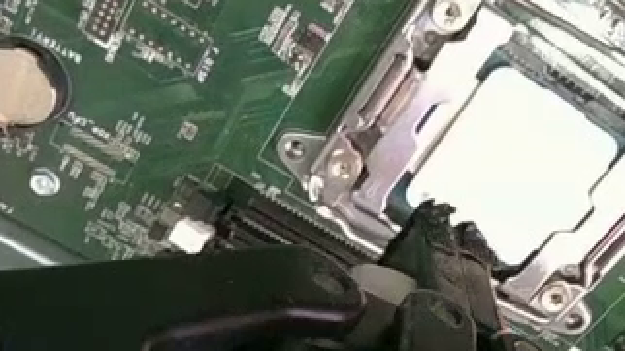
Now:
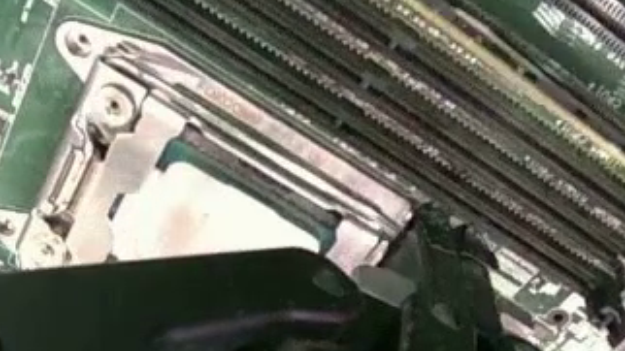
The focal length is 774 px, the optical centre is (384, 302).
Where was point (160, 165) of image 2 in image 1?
[479, 74]
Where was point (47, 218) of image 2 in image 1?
[353, 134]
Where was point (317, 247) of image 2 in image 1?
[615, 150]
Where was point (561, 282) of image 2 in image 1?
out of view
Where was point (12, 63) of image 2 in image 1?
out of view
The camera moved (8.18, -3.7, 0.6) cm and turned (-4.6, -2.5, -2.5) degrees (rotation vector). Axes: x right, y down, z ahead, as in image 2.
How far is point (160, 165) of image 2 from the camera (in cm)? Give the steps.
Match in image 1: (479, 74)
Lens distortion: small
Corrected for the turn = (479, 74) rotated by (4.6, 2.5, 2.5) degrees = (528, 8)
Parallax in x = 528 - 160 = 368 px
Pixels from centre = 528 - 384 = 144 px
Depth = (focal length * move right - pixels from centre * move ahead) / parallax = (774 * 8.18 - 144 * 0.6) / 368 = (6331.32 - 86.4) / 368 = 6244.92 / 368 = 17.0 cm
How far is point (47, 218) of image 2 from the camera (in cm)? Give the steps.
Match in image 1: (353, 134)
Lens distortion: small
Corrected for the turn = (353, 134) rotated by (4.6, 2.5, 2.5) degrees = (395, 67)
Parallax in x = 395 - 47 = 348 px
Pixels from centre = 395 - 384 = 11 px
Depth = (focal length * move right - pixels from centre * move ahead) / parallax = (774 * 8.18 - 11 * 0.6) / 348 = (6331.32 - 6.6) / 348 = 6324.72 / 348 = 18.2 cm
